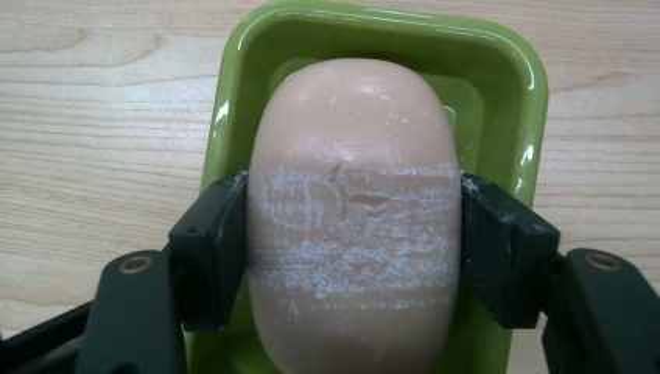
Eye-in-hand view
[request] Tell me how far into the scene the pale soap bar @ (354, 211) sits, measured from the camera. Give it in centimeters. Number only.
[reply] 7
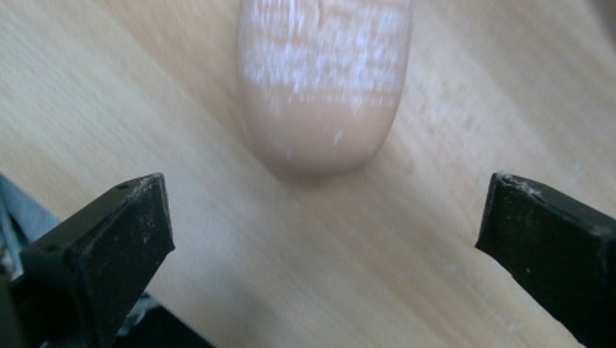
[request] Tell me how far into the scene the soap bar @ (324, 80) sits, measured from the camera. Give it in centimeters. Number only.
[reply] 10
